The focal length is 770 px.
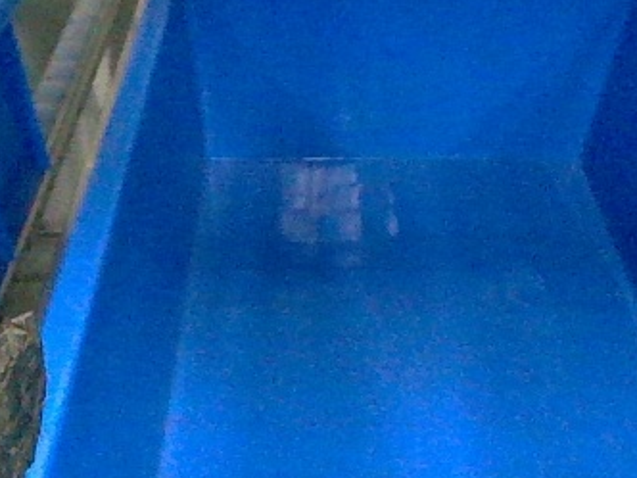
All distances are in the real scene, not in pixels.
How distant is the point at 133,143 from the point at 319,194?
9.42 inches

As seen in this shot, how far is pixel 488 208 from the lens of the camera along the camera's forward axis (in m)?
0.62

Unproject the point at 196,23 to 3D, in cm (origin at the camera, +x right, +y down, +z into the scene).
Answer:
(-9.6, -17.0, 58.9)

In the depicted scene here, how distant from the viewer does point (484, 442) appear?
18.28 inches

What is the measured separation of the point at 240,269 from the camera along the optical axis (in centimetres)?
56.9

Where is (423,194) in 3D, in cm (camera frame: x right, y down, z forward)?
(8.5, -3.7, 63.2)

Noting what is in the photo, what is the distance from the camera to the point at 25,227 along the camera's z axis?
1.831 ft

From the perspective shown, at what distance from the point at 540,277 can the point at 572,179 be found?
0.12 meters

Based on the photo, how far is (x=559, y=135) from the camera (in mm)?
648

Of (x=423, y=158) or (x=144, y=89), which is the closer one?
(x=144, y=89)

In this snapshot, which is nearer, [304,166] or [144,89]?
[144,89]

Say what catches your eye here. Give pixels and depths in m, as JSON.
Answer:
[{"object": "box", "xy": [121, 191], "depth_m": 0.386}]

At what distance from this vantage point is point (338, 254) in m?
0.58

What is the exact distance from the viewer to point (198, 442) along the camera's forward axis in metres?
0.46

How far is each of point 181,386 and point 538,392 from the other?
22.4 centimetres

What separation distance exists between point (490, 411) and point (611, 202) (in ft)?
0.71

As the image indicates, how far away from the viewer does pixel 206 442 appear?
46.1 centimetres

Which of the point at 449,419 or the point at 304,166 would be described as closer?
the point at 449,419
